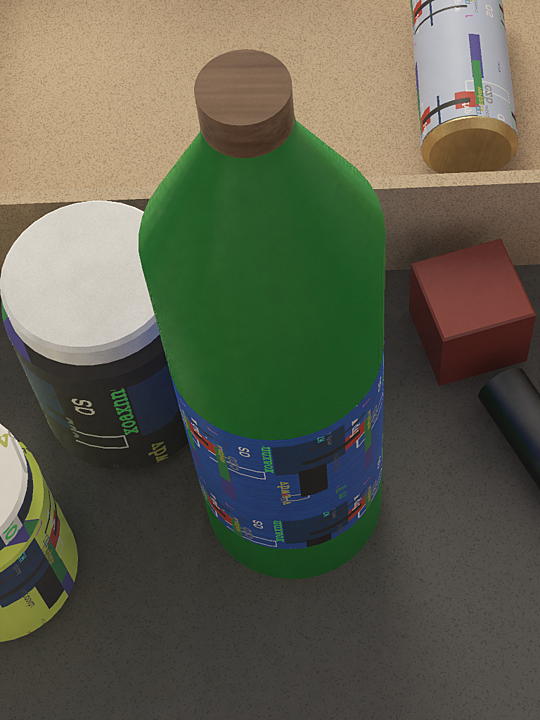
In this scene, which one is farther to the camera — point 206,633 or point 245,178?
point 206,633

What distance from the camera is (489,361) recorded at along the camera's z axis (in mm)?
703

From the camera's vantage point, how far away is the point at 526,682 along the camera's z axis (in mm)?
633

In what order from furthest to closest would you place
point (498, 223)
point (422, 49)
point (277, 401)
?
point (422, 49)
point (498, 223)
point (277, 401)

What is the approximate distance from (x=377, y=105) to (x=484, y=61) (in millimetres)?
79

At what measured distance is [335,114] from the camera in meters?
0.80

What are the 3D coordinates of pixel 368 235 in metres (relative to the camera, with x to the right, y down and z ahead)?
(0.034, -0.043, 0.469)

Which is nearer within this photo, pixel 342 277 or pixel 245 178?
pixel 245 178

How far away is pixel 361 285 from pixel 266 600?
0.793 feet

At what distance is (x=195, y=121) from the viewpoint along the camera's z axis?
805 millimetres

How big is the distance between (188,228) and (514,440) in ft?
0.92

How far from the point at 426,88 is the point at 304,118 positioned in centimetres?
8.2

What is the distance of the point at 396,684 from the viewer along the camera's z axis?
0.64 metres

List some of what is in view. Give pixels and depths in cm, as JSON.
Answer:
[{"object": "jar", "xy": [92, 335], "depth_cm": 59.8}]

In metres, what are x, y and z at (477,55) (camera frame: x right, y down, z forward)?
(0.113, -0.167, 0.747)

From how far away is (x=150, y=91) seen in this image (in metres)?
0.82

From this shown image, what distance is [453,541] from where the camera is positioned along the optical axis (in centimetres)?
66.9

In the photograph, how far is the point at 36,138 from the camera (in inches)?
31.73
